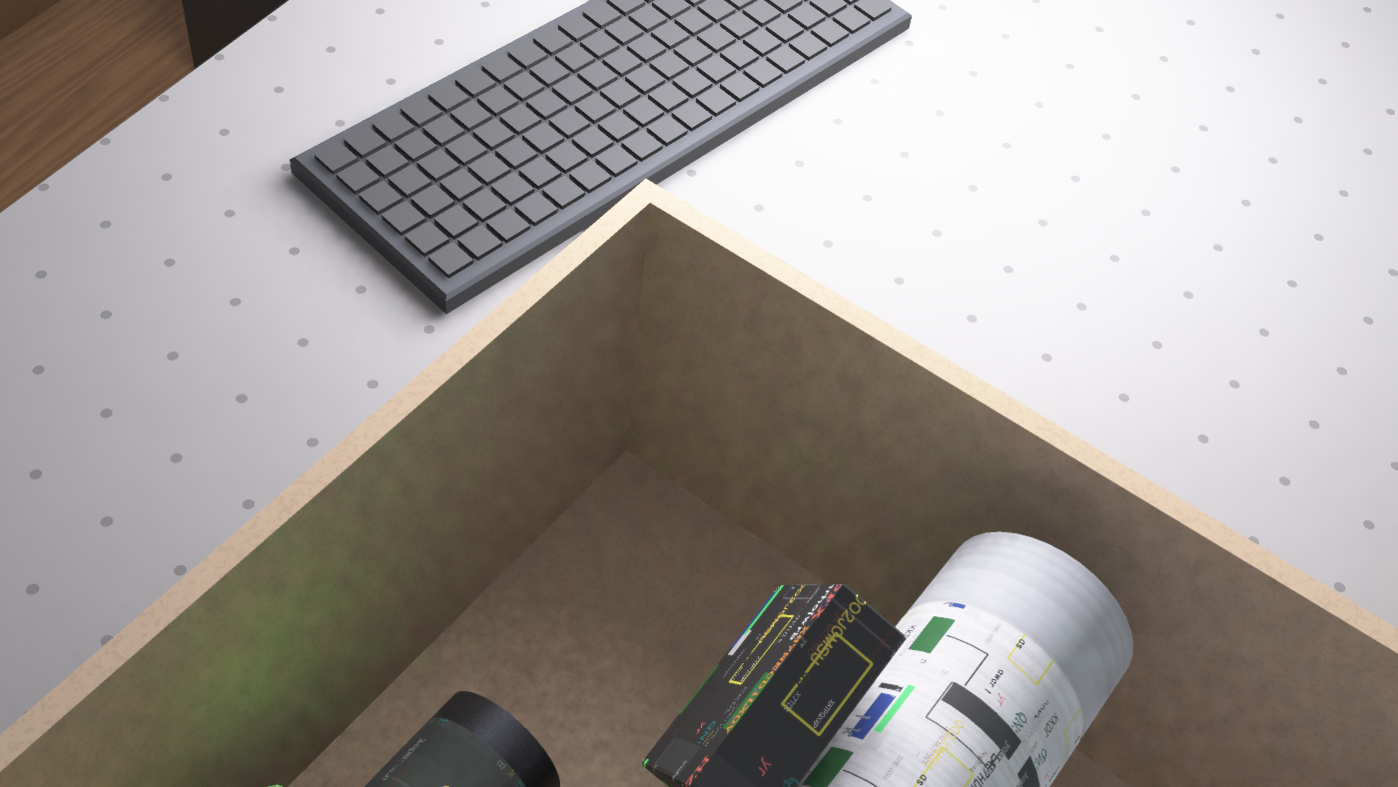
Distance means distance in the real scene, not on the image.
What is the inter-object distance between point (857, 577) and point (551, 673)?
141 mm

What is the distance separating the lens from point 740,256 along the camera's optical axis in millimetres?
657

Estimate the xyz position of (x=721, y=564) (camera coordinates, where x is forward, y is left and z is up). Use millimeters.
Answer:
(766, -10, -78)

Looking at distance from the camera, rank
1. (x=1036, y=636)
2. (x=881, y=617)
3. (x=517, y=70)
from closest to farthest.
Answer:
(x=881, y=617) < (x=1036, y=636) < (x=517, y=70)

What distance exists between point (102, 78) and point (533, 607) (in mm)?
1407

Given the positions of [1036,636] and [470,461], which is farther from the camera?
[470,461]

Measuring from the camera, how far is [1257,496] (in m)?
0.82

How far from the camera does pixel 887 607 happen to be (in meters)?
0.75

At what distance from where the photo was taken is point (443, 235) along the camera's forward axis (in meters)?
0.86

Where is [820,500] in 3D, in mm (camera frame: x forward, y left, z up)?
(727, -53, -47)

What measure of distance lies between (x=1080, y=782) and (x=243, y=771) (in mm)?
345

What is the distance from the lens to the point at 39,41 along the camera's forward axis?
195.4 cm

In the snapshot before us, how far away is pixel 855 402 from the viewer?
0.67 metres

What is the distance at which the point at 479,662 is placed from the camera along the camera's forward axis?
2.373 ft

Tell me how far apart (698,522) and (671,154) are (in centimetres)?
23.4

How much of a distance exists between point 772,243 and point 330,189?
23.4 cm

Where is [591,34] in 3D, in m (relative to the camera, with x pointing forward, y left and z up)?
(0.969, 0.062, 0.208)

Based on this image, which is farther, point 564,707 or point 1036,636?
point 564,707

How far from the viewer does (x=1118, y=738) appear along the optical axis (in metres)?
0.70

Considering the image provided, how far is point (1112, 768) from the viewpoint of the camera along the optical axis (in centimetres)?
71.6

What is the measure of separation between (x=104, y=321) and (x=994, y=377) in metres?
0.45

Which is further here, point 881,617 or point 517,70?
point 517,70

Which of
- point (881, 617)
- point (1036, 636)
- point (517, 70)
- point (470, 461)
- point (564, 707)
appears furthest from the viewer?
point (517, 70)
